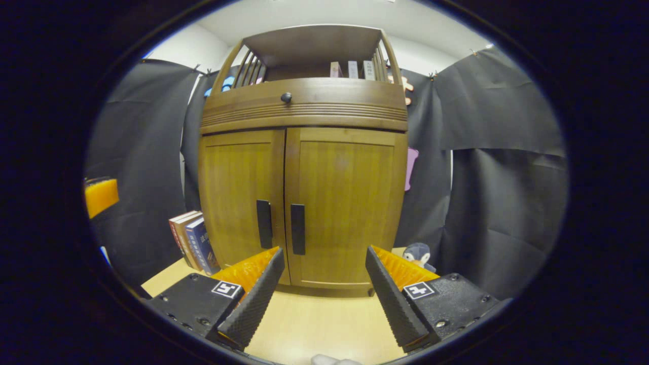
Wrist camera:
From where the picture was taken, point <191, 214> is about 18.2 in away.
From where the picture was taken, point <371, 221> is about 14.3 in away.
From where the picture was taken, point <315, 100> is about 12.7 in away.
From where the picture was taken, point <418, 207> is about 36.8 in away.
From where the picture was taken, point <377, 172> is about 13.5 in away.
From where the picture was taken, point <414, 200> is about 36.7 in away.
The photo places point <322, 229> at a depth of 14.8 in.
